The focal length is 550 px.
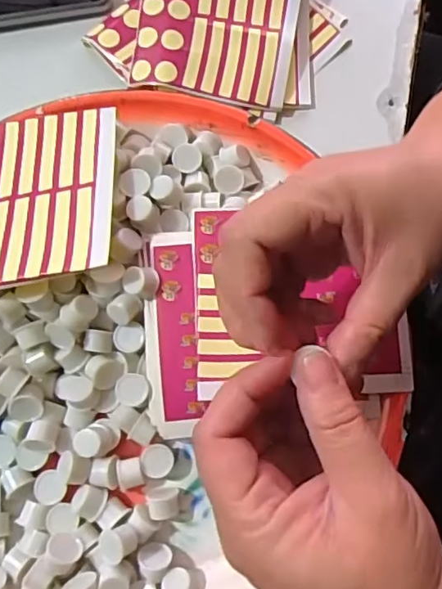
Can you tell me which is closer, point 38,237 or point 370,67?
point 38,237

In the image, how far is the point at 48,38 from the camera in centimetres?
40.6

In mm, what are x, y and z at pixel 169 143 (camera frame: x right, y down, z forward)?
(-30, -92, 335)

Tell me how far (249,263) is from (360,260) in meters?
0.047

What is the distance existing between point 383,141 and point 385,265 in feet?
0.586

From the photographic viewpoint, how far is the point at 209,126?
336 millimetres

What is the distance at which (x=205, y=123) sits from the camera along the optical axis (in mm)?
335

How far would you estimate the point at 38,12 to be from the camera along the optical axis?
0.399 meters

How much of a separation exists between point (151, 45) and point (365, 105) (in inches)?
5.70

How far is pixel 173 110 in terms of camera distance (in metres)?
0.338

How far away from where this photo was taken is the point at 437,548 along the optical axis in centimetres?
18.5

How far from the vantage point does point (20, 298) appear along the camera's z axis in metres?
0.301

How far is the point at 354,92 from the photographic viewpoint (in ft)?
1.180

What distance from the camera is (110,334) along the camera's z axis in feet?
1.016

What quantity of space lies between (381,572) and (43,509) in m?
0.195

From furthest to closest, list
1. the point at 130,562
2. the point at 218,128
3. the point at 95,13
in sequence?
the point at 95,13 > the point at 218,128 > the point at 130,562

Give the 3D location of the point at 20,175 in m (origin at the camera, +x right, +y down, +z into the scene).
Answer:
(-0.108, -0.066, 0.316)

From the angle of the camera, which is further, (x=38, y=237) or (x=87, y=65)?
(x=87, y=65)

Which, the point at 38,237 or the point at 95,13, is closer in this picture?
the point at 38,237

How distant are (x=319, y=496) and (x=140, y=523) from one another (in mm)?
139

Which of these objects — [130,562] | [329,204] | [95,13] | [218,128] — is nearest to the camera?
[329,204]

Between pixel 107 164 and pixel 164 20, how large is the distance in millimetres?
117

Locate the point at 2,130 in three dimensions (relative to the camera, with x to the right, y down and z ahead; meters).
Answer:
(-0.125, -0.097, 0.335)
